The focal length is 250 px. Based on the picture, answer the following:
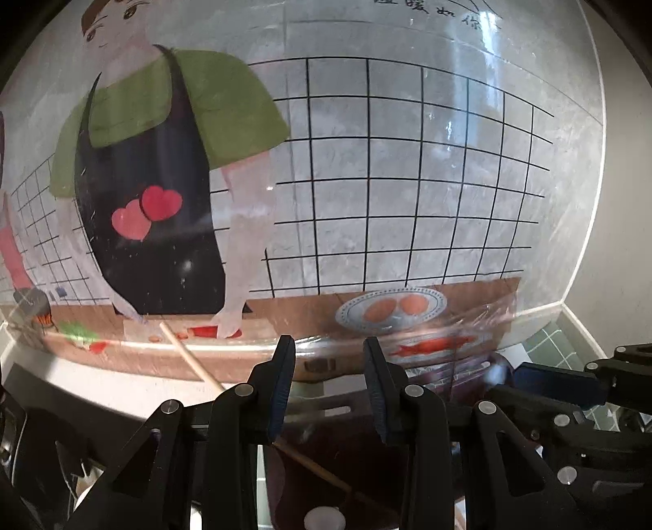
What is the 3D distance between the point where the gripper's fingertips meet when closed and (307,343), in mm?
128

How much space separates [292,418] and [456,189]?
0.21 metres

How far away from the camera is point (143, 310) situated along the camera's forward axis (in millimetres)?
221

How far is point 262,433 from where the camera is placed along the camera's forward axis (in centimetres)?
6.5

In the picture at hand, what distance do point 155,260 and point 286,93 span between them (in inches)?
7.08

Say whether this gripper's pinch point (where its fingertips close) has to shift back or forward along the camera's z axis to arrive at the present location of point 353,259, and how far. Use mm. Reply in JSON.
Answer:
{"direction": "forward", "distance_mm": 77}

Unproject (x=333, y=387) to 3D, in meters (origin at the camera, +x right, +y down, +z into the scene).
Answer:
(0.007, 0.125, 0.260)

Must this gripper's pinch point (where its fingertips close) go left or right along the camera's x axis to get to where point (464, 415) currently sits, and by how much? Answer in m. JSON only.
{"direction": "right", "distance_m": 0.047}

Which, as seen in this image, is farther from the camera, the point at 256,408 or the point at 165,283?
the point at 165,283

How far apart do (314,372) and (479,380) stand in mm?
172

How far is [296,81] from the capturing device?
12.9 cm

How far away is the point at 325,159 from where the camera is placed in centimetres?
16.2

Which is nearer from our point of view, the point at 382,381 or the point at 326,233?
the point at 382,381

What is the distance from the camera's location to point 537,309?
10.57 inches

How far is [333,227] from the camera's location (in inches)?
7.51

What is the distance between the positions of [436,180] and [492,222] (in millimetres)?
78

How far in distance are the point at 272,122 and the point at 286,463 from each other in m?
0.22

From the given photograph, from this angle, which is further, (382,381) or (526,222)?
(526,222)

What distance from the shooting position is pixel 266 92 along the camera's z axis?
13.2cm

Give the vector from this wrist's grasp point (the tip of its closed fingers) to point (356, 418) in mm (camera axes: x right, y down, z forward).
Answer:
(19, 55, 9)

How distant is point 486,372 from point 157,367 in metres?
0.36

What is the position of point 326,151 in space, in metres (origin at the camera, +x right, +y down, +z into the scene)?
(0.000, -0.086, 0.159)

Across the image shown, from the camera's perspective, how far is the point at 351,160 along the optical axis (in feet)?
0.54

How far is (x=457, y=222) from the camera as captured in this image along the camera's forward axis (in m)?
0.19

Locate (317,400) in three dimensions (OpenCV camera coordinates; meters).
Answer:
(-0.006, 0.082, 0.150)

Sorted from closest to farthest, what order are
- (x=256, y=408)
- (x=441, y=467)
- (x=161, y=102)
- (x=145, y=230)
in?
(x=441, y=467) < (x=256, y=408) < (x=161, y=102) < (x=145, y=230)

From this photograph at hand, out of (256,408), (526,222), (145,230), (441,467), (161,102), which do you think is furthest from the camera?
(526,222)
